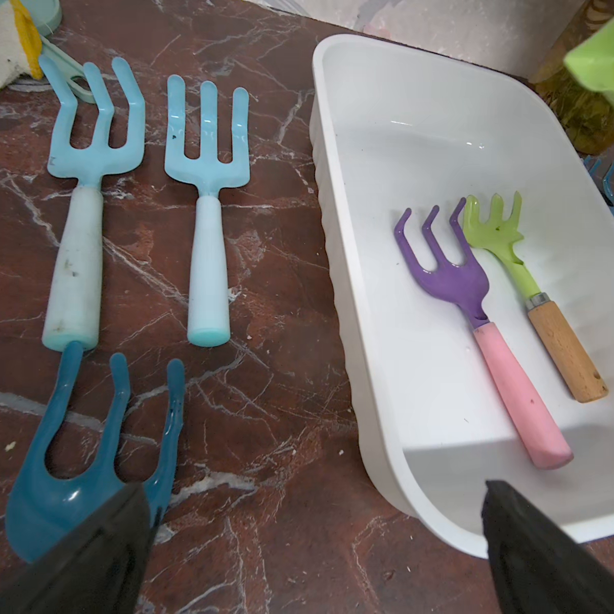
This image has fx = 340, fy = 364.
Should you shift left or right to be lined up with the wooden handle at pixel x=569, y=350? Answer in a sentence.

Measured against the claw, the wooden handle at pixel x=569, y=350 lies right.

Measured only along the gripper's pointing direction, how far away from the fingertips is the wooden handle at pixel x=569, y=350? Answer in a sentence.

Counting only the direction the gripper points, the wooden handle at pixel x=569, y=350 is ahead of the jaw tips by 17 centimeters.

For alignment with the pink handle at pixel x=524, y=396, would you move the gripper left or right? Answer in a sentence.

In the photo, the pink handle at pixel x=524, y=396 is found to the right of the gripper.

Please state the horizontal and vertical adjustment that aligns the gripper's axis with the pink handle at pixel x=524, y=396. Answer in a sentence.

Aligning the claw with the pink handle at pixel x=524, y=396 in the gripper frame takes 15 centimeters right and 8 centimeters down.

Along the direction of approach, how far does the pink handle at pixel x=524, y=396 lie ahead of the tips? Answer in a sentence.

The along-axis distance from the fingertips to the pink handle at pixel x=524, y=396 works out to 13 centimeters.

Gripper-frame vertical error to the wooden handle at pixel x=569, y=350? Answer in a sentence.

The up/down offset of the wooden handle at pixel x=569, y=350 from the tool axis, in the gripper's frame, is 7 centimeters down.

